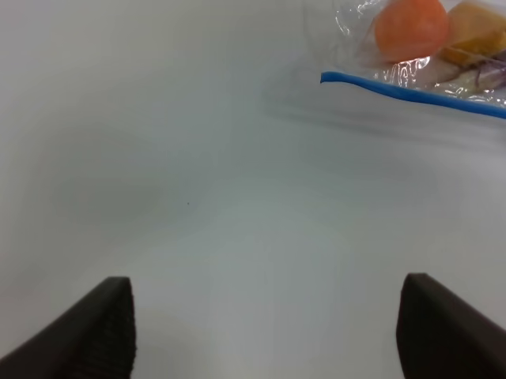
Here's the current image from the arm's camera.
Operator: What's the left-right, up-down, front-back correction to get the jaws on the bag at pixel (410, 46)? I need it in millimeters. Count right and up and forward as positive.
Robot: (+159, +18, +420)
